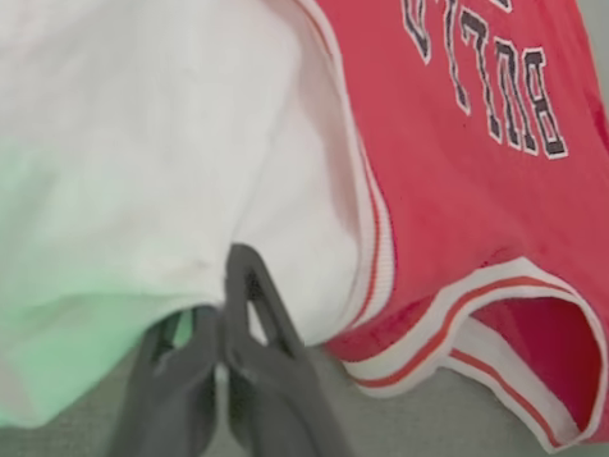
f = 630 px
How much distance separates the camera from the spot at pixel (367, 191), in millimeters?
About 148 mm
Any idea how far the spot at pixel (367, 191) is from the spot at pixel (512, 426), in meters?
About 0.193 m
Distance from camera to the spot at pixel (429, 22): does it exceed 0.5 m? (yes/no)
No
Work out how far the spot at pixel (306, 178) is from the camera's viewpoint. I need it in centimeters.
About 14.2 cm
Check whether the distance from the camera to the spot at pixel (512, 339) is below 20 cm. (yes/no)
No
